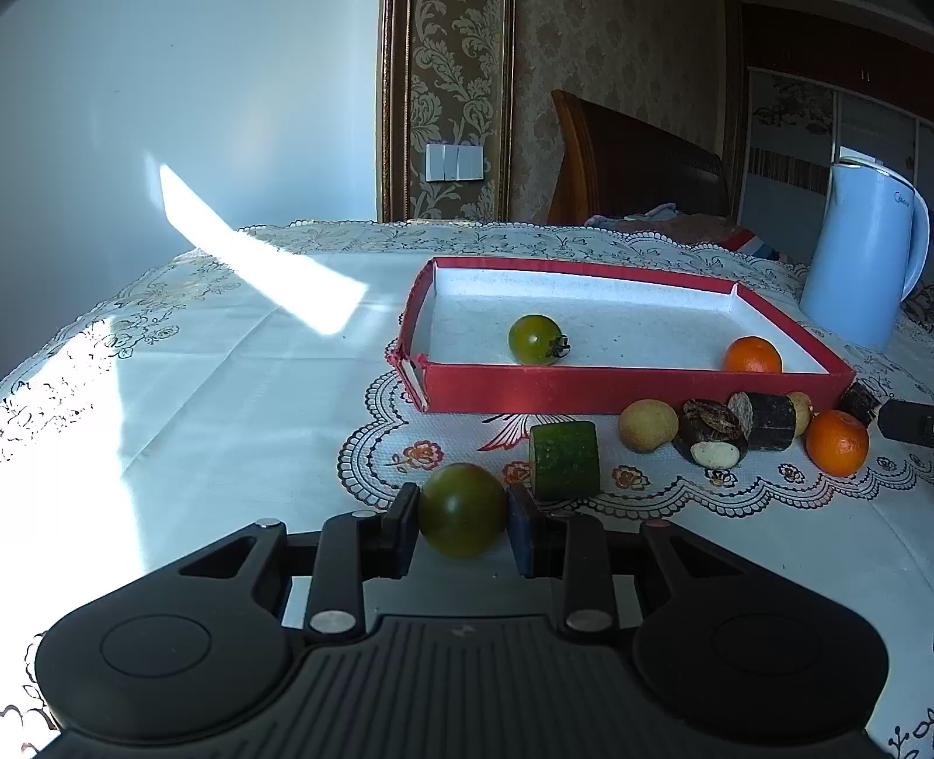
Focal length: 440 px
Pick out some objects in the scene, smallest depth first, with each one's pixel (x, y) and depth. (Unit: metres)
green cucumber piece: [564, 456]; 0.165 m
dark purple vegetable piece: [711, 435]; 0.187 m
dark purple vegetable piece: [767, 421]; 0.190 m
small potato: [645, 425]; 0.198 m
small potato: [802, 404]; 0.207 m
red shallow box: [634, 334]; 0.322 m
white light switch: [434, 153]; 0.886 m
white light switch: [469, 166]; 0.964 m
brown wooden headboard: [614, 164]; 1.261 m

